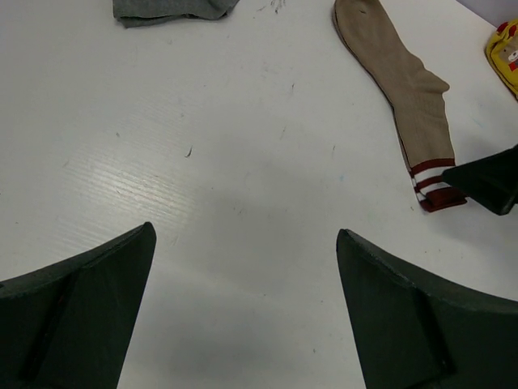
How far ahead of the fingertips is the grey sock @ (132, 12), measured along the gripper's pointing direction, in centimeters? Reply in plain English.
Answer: Still 25.7 cm.
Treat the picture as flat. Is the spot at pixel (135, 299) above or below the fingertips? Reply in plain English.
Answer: The spot at pixel (135, 299) appears below the fingertips in the picture.
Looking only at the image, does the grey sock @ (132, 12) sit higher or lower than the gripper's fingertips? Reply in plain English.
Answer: The grey sock @ (132, 12) is higher in the image.
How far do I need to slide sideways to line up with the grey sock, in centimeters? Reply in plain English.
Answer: About 12.3 cm to the left, I think.
